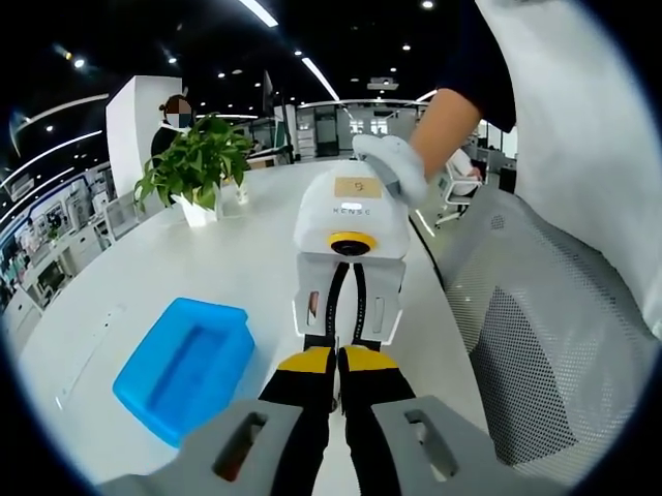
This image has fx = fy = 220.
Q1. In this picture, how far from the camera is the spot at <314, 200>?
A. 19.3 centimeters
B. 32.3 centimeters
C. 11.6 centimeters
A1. C.

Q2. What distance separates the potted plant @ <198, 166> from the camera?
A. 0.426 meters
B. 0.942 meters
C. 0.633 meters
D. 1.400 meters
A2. A.

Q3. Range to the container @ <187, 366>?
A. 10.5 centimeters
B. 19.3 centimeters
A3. B.

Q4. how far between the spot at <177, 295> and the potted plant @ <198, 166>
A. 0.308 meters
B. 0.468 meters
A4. A.

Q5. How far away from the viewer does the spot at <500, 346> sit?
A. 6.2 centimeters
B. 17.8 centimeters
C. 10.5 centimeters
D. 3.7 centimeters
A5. B.

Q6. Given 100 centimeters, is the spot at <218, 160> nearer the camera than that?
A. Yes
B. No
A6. A.

